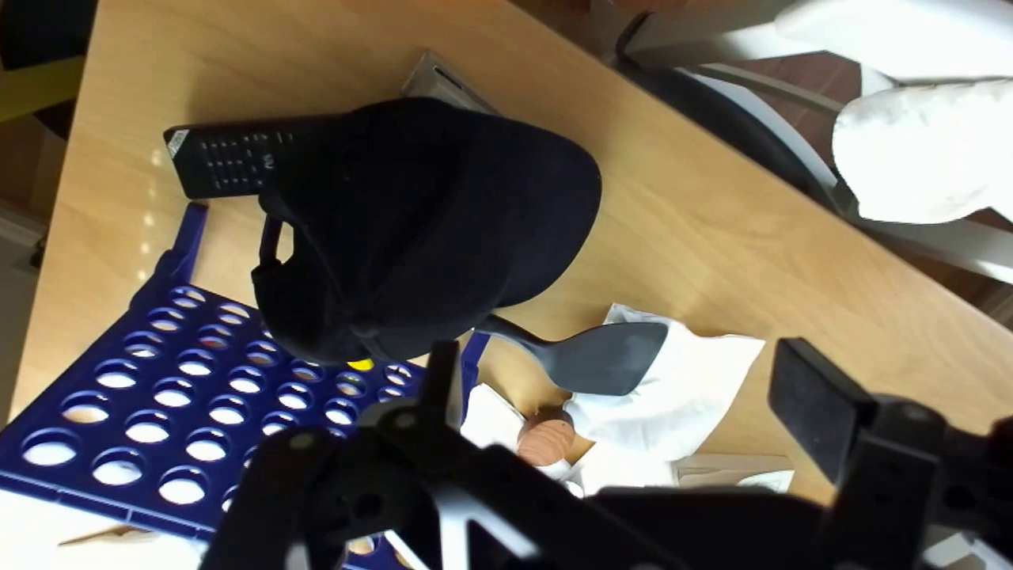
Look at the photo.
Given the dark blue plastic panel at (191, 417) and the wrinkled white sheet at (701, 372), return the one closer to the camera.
dark blue plastic panel

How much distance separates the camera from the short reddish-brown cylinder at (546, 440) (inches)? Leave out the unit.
22.9

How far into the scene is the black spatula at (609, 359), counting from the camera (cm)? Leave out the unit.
54.3

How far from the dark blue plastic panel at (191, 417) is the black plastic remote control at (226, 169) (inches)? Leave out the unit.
7.7

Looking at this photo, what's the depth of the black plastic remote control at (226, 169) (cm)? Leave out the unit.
45.1

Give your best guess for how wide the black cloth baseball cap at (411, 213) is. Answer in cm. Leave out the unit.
15.9

